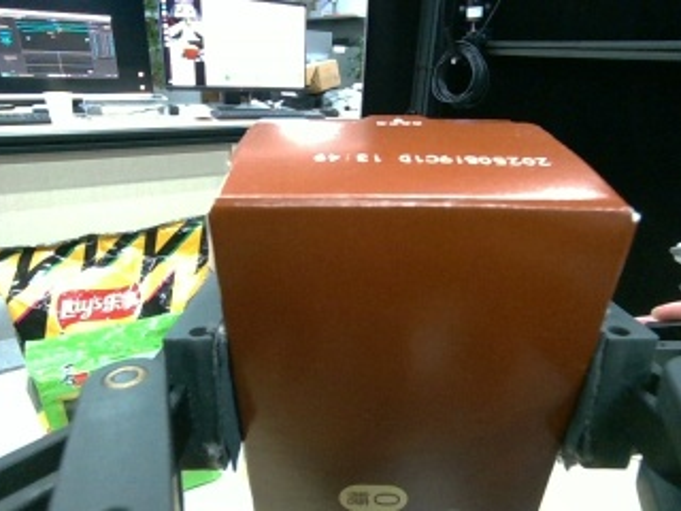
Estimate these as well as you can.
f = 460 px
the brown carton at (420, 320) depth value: 2.7 in
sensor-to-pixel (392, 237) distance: 2.4 in
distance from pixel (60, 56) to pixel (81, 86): 4.4 in
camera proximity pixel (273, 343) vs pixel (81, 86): Pixel (273, 343)
